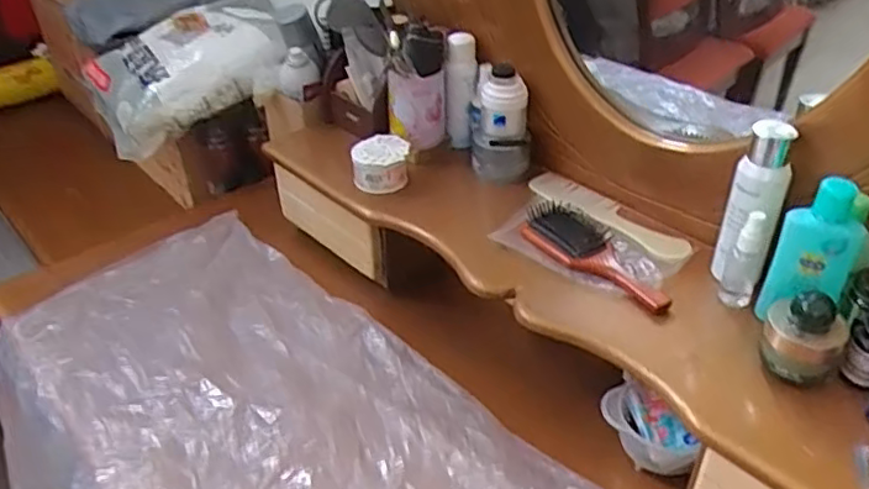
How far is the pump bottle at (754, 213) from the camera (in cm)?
69.3
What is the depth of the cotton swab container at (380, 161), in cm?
90.4
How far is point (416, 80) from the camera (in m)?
0.887
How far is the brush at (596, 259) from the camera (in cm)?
77.3
